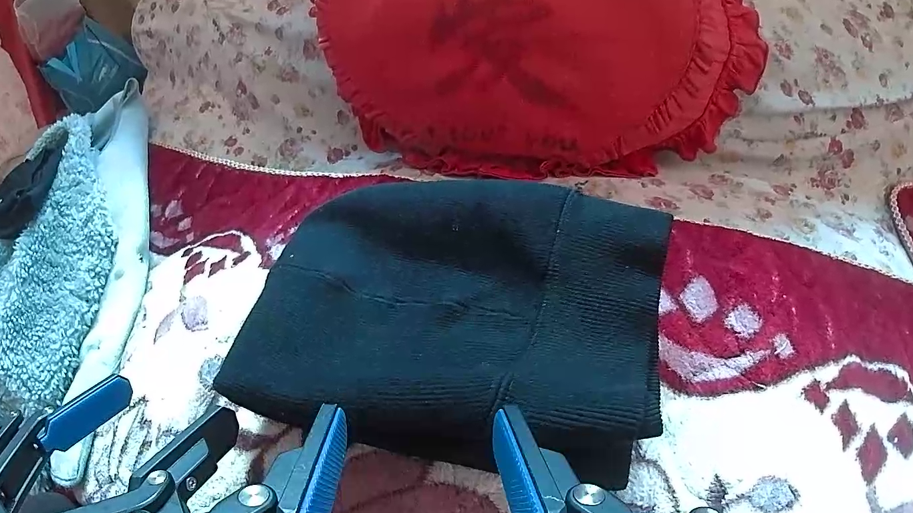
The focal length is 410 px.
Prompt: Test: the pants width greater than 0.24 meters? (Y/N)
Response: N

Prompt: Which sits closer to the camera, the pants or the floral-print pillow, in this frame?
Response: The pants

